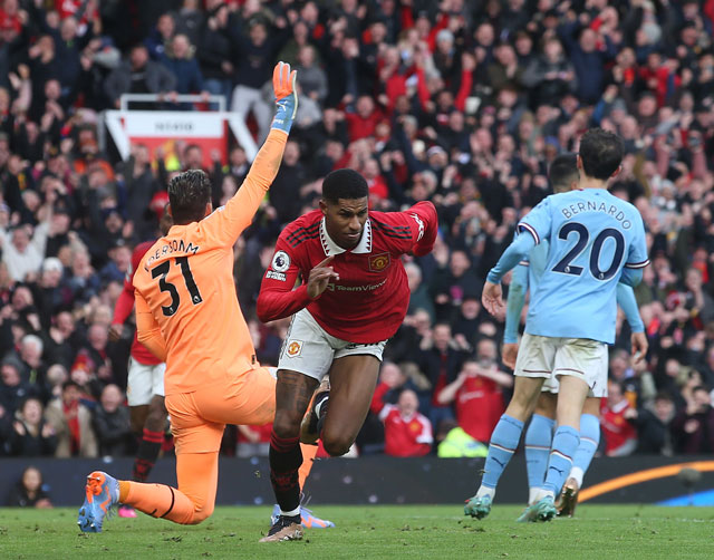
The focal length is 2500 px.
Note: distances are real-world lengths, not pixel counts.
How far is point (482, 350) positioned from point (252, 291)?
3.78 meters

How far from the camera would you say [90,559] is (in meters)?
14.3

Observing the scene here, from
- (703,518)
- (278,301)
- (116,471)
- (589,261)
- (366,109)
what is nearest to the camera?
(278,301)

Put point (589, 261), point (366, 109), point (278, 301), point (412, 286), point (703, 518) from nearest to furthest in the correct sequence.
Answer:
point (278, 301) < point (589, 261) < point (703, 518) < point (412, 286) < point (366, 109)

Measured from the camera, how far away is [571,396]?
60.2 feet

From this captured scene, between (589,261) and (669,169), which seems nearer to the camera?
(589,261)

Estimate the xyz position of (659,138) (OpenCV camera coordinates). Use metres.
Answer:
(5.13, -2.39, 42.31)

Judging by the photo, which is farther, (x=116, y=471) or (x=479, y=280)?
(x=479, y=280)

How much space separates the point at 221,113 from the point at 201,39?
1.70m

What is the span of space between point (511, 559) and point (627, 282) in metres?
5.29

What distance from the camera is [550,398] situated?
20.2 metres

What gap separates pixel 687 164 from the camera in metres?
42.6

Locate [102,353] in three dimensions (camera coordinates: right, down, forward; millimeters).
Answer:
(-3160, 906, 30969)

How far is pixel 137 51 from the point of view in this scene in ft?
131

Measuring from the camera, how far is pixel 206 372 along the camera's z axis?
52.0 feet

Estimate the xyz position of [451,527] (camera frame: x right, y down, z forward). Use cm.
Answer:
(70, 185, 1866)

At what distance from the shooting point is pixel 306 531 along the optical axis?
58.0 feet

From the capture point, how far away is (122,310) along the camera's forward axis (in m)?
22.7

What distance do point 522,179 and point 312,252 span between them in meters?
23.2

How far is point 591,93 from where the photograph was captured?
4444 cm

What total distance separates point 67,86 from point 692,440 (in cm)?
1260

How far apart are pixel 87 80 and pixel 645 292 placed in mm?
9813

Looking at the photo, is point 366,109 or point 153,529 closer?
point 153,529
